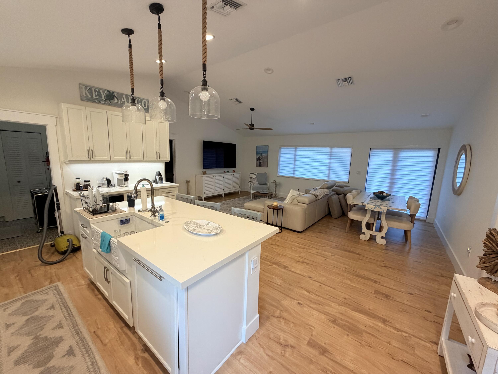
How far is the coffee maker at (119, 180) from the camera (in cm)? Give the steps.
Edge pixels: (118, 170), (119, 187)
Real span ≈ 34.8 cm
Span in the image = √((119 - 118)² + (187 - 170)²) = 17 px
Focal length ≈ 200 px
Distance from the camera = focal length × real span / span in the image = 200 × 34.8 / 17 = 409.4 cm
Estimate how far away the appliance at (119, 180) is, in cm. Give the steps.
Edge pixels: (118, 170), (119, 187)
Real span ≈ 34.9 cm
Span in the image = √((119 - 118)² + (187 - 170)²) = 17 px
Distance from the camera = focal length × real span / span in the image = 200 × 34.9 / 17 = 410.6 cm
